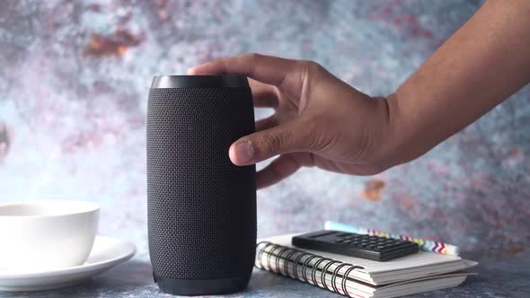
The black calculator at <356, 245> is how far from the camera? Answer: 0.881 m
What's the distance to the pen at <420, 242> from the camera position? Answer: 0.915 m
